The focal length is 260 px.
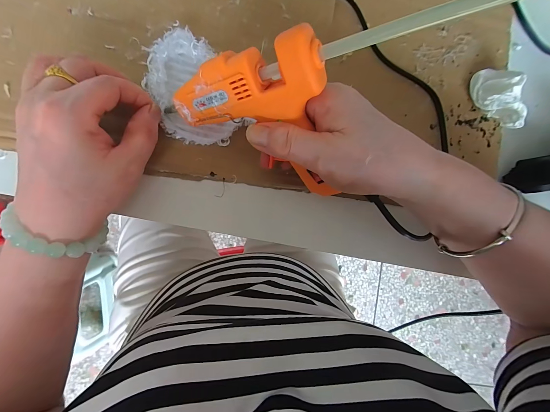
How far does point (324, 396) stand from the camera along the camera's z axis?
0.16 m

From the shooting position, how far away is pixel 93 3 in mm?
215

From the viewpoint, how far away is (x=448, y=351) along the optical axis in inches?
43.38

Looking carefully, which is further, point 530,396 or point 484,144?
point 484,144

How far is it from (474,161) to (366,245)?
13.6 centimetres

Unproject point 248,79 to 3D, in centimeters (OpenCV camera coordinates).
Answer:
(-1.6, -7.6, 15.6)

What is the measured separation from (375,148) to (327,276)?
32.4 centimetres

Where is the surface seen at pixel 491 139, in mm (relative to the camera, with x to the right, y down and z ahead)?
(222, -68, 265)

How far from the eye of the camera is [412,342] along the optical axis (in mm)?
1082

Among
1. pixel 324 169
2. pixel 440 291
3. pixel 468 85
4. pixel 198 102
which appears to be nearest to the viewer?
pixel 324 169

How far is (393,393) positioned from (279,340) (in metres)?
0.08

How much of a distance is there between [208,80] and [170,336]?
168 mm

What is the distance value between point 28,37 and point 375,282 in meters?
1.16

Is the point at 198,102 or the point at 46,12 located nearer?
the point at 198,102

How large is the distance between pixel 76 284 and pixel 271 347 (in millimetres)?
149

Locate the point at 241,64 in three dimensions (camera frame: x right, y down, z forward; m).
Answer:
(-0.020, -0.084, 0.154)

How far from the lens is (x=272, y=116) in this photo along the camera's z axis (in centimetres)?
16.7

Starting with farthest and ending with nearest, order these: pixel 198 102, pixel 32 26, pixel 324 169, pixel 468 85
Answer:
pixel 468 85, pixel 32 26, pixel 198 102, pixel 324 169

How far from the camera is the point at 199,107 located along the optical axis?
18.2 cm

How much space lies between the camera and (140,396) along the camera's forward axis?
0.452ft

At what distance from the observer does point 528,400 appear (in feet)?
0.57

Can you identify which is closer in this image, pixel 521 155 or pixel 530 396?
pixel 530 396

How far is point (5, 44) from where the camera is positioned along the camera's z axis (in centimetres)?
20.6
